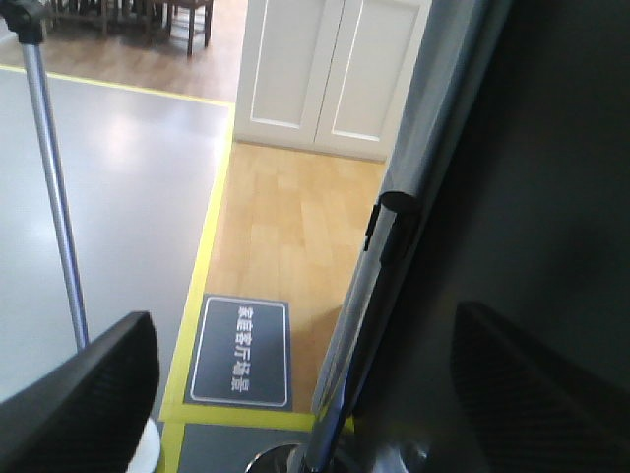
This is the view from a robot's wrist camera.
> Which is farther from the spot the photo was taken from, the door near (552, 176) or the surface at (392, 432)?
surface at (392, 432)
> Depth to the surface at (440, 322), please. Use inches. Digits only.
35.6
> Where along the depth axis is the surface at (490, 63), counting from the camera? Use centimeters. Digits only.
78.8
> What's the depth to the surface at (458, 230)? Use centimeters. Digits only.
87.8
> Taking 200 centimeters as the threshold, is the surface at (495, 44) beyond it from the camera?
nope
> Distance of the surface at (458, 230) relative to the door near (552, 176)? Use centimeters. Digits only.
25.9
